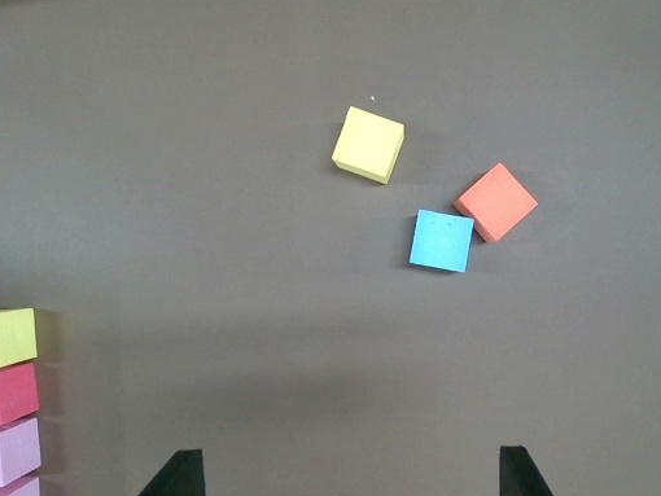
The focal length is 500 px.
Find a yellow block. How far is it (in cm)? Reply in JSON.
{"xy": [0, 336], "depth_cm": 57.2}
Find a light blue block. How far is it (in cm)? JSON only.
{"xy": [441, 245], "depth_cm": 54.3}
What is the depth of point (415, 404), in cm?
60.8
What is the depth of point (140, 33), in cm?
60.7
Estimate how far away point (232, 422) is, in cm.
61.9
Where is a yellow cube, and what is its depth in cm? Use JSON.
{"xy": [370, 143], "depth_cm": 54.1}
